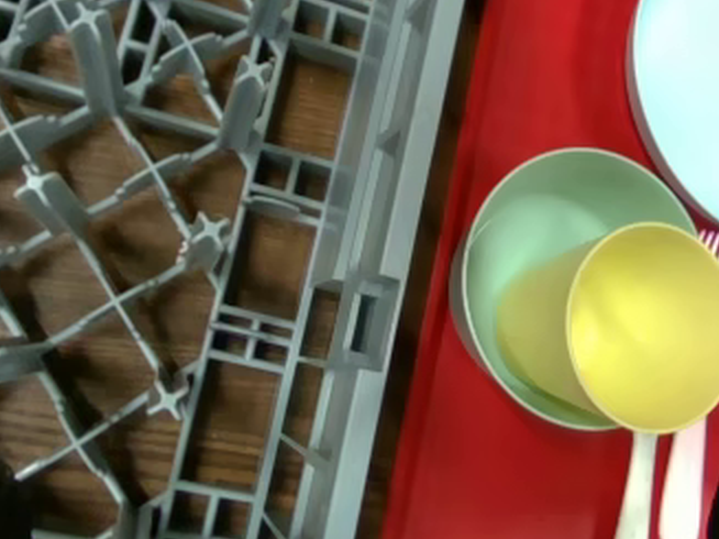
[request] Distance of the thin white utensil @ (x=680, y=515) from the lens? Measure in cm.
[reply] 34.5 cm.
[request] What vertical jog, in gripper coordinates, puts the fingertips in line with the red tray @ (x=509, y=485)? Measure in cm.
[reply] Down by 17.4 cm.
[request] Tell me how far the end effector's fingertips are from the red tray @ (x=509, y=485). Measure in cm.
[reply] 25.8 cm.
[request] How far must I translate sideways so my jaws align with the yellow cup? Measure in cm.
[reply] Right by 11.3 cm.
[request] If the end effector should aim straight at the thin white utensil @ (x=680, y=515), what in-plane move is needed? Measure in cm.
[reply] Right by 15.1 cm, down by 19.8 cm.
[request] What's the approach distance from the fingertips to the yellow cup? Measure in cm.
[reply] 20.3 cm.
